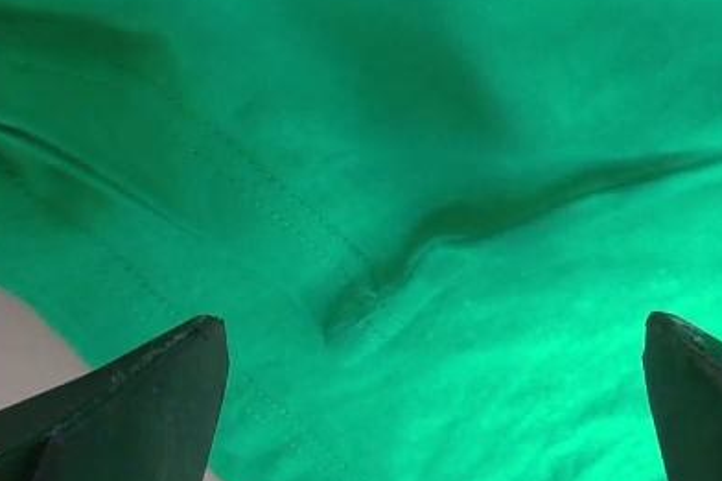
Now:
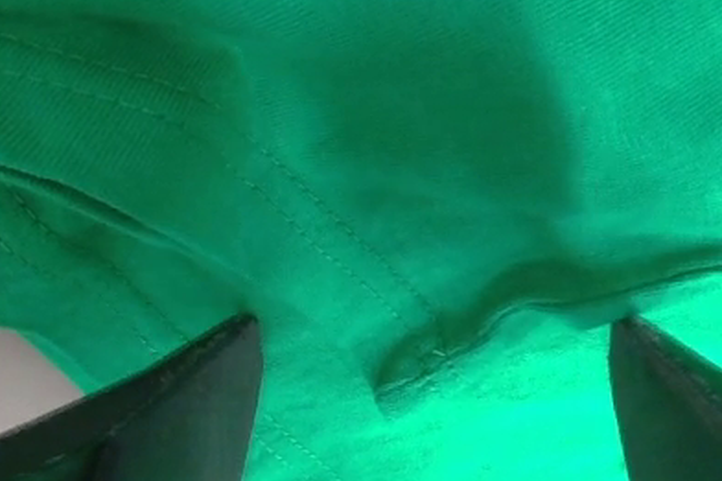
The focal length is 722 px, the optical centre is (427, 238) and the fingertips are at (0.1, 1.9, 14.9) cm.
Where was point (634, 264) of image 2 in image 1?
[530, 196]
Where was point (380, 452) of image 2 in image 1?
[349, 410]
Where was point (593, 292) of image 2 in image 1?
[497, 225]
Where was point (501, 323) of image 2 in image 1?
[423, 262]
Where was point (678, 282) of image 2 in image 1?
[565, 208]
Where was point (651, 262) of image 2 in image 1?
[543, 193]
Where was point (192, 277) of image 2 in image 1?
[163, 242]
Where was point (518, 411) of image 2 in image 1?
[469, 361]
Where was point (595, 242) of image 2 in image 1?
[492, 178]
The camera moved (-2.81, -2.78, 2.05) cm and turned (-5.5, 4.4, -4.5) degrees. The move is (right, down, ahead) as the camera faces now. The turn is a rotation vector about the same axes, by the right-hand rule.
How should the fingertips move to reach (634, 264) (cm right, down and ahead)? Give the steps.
Match in image 1: (530, 196)
Lens distortion: small
Corrected for the turn = (530, 196) rotated by (5.5, -4.4, 4.5) degrees = (480, 133)
Shift in x = 480 - 634 = -154 px
Pixels from centre = 480 - 427 = 53 px
Depth = (focal length × move right - pixels from centre × move ahead) / shift = (722 × (-2.81) - 53 × 2.05) / (-154) = (-2028.82 - 108.65) / (-154) = -2137.47 / (-154) = 13.9 cm
Right of the camera = (x - centre x) × depth / focal length = (634 - 427) × 13.9 / 722 = 4.0 cm
Down from the camera = (y - centre y) × depth / focal length = (264 - 238) × 13.9 / 722 = 0.5 cm
Offset = (right, down, depth) - fingertips = (4.0, 0.5, 13.9) - (0.1, 1.9, 14.9) = (3.9, -1.4, -1.0) cm
Between the fingers? maybe
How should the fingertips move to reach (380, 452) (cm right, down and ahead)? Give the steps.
Match in image 1: (349, 410)
Lens distortion: small
Corrected for the turn = (349, 410) rotated by (5.5, -4.4, 4.5) degrees = (284, 331)
Shift in y = 331 - 452 = -121 px
Pixels from centre = 331 - 238 = 93 px
Depth = (focal length × move down - pixels from centre × move ahead) / shift = (722 × (-2.78) - 93 × 2.05) / (-121) = (-2007.16 - 190.65) / (-121) = -2197.81 / (-121) = 18.2 cm
Right of the camera = (x - centre x) × depth / focal length = (380 - 427) × 18.2 / 722 = -1.2 cm
Down from the camera = (y - centre y) × depth / focal length = (452 - 238) × 18.2 / 722 = 5.4 cm
Offset = (right, down, depth) - fingertips = (-1.2, 5.4, 18.2) - (0.1, 1.9, 14.9) = (-1.3, 3.5, 3.3) cm
Between the fingers? no
